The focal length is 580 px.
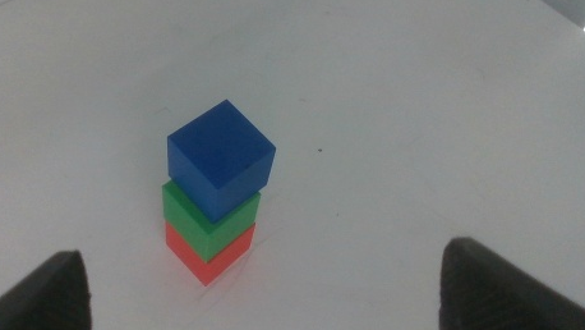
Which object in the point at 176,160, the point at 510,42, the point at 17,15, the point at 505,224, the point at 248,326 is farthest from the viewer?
the point at 510,42

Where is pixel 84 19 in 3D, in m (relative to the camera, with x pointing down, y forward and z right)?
(-0.161, 0.624, -0.230)

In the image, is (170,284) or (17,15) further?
(17,15)

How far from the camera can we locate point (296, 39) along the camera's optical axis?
641mm

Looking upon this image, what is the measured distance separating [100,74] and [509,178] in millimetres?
418

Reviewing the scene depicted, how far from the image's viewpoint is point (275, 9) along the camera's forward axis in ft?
2.18

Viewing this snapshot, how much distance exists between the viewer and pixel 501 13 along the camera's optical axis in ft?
2.29

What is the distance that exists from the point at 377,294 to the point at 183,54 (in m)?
0.32

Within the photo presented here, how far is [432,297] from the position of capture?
49.3 centimetres

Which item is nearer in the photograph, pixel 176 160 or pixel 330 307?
pixel 176 160

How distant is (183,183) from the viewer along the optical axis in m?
0.39

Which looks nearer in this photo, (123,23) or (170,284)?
(170,284)

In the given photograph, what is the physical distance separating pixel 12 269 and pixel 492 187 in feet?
1.42

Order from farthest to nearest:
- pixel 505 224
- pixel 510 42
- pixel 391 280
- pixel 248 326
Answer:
pixel 510 42 → pixel 505 224 → pixel 391 280 → pixel 248 326

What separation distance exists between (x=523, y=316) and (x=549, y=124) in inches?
22.50

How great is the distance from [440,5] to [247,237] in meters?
0.40

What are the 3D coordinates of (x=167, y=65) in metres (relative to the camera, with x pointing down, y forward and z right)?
(-0.105, 0.601, -0.131)

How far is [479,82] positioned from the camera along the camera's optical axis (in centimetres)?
63.3

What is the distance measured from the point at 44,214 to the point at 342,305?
26.6 cm

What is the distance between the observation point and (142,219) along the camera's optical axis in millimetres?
500

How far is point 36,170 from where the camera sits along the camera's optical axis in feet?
1.69

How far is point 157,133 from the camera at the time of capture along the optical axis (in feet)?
1.81

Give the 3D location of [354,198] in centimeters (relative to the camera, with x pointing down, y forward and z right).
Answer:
(3.1, 53.5, 5.7)
